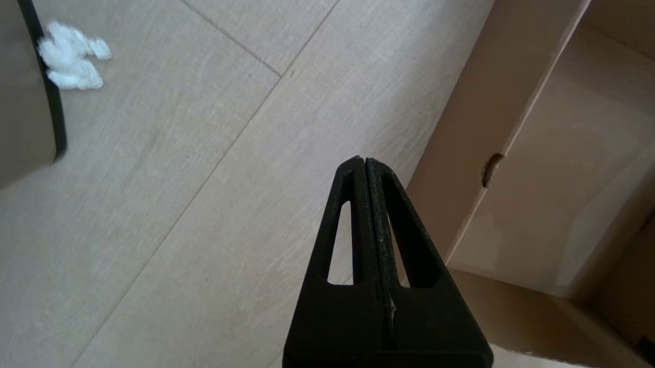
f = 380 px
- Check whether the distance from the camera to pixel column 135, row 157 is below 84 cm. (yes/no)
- yes
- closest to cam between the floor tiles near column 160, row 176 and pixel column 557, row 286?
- the floor tiles near column 160, row 176
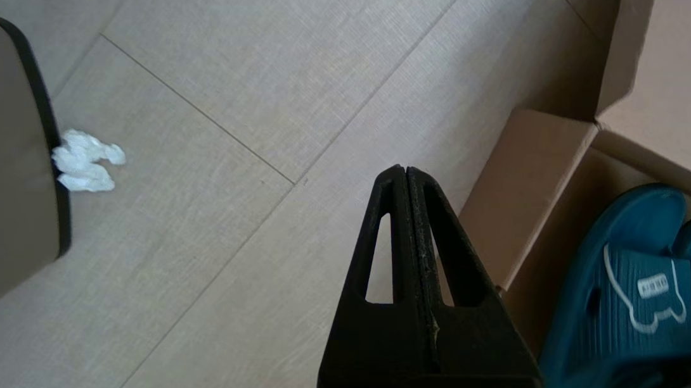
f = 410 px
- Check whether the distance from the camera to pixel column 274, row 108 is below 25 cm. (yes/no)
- no
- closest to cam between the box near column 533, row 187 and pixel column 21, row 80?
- the box near column 533, row 187
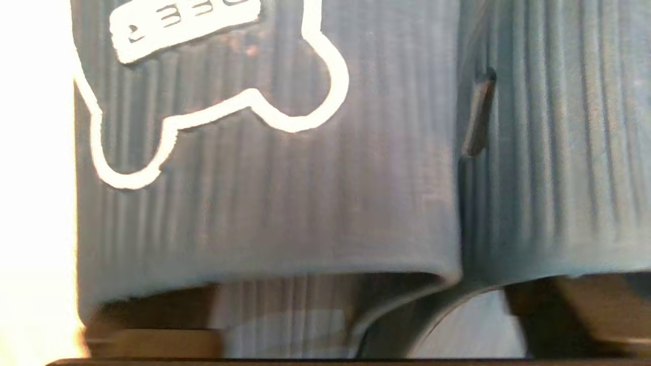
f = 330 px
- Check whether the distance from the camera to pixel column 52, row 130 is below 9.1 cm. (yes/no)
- no
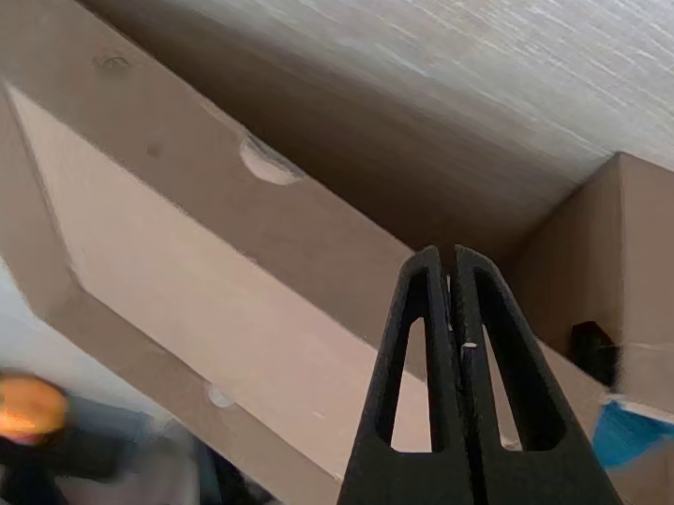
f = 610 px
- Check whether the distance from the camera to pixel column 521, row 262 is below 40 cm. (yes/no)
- yes
